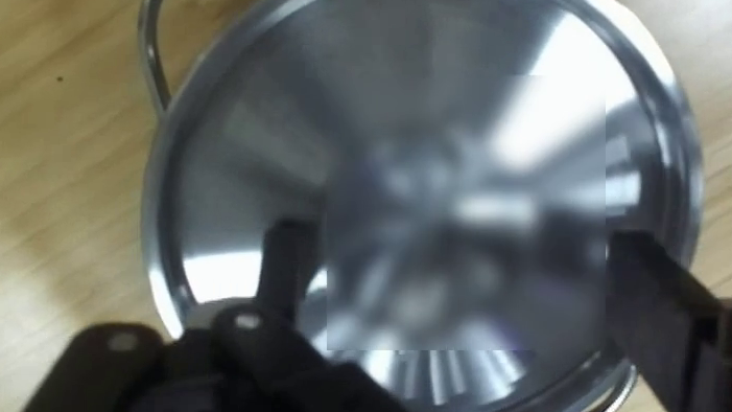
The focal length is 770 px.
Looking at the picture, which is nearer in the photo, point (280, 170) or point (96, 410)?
point (96, 410)

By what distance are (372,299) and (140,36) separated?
3.65 inches

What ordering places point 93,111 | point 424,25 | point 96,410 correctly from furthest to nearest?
point 93,111 > point 424,25 > point 96,410

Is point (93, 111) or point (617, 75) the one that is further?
point (93, 111)

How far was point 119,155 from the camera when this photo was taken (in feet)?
0.681

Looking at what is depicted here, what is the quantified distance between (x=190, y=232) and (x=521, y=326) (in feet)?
0.247

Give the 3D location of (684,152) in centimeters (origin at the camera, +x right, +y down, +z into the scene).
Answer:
(6.7, -1.2, 16.6)

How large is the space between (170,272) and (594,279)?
93mm

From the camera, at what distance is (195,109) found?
161 millimetres

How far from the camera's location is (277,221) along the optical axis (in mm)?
163

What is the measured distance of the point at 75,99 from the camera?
201 millimetres

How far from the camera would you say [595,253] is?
16.9 cm

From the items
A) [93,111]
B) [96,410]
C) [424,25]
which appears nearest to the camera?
[96,410]

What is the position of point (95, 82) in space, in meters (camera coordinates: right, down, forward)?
(-0.072, -0.033, 0.200)

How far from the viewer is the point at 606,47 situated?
160 mm

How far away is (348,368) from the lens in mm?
102

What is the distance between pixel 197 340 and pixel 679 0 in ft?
0.535

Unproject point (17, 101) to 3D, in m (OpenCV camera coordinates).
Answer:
(-0.094, -0.028, 0.199)

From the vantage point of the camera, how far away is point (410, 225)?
0.164 m

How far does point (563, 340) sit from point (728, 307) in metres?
0.045

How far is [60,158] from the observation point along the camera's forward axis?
0.206 meters

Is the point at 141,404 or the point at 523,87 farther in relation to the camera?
the point at 523,87

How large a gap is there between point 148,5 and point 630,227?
0.422 ft
